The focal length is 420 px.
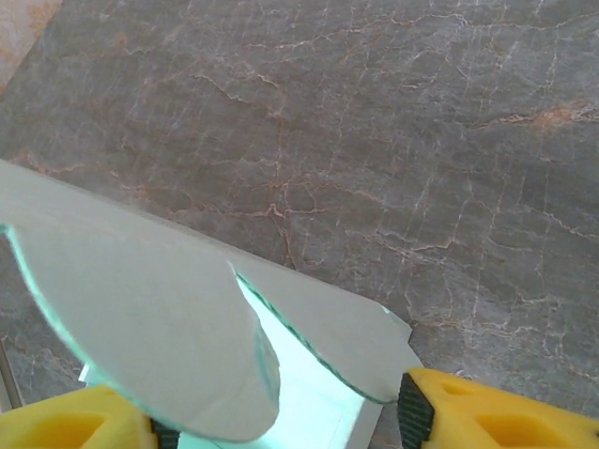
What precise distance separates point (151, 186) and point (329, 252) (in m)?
0.16

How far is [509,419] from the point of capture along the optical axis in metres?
0.07

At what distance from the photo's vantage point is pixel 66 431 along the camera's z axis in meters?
0.07

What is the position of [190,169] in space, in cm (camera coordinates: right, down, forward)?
(-7.8, -4.0, 30.0)

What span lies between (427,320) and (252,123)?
170mm

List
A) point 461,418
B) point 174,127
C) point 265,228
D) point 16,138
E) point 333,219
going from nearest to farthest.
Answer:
point 461,418 → point 333,219 → point 265,228 → point 174,127 → point 16,138

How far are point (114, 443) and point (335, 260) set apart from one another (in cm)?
17.2

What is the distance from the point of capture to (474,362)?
180 mm

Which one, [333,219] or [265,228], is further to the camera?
[265,228]

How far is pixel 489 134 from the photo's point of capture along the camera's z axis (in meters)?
0.21

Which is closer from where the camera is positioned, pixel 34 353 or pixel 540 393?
pixel 540 393

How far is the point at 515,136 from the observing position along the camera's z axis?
0.657 feet

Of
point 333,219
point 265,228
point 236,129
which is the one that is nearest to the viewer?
point 333,219

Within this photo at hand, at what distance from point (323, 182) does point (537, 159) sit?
4.23 inches

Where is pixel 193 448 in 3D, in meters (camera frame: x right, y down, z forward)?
(-0.059, 0.125, 0.228)

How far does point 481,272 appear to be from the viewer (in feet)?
0.62

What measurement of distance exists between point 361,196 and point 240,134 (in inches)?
4.13

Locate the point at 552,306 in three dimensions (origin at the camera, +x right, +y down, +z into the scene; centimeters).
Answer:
(10.4, 3.4, 17.3)

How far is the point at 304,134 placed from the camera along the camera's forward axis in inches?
10.24

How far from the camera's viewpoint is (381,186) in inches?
8.88

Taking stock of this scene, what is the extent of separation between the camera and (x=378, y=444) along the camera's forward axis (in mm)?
188

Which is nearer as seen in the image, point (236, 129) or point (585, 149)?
point (585, 149)

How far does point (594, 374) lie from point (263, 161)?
19.9 cm
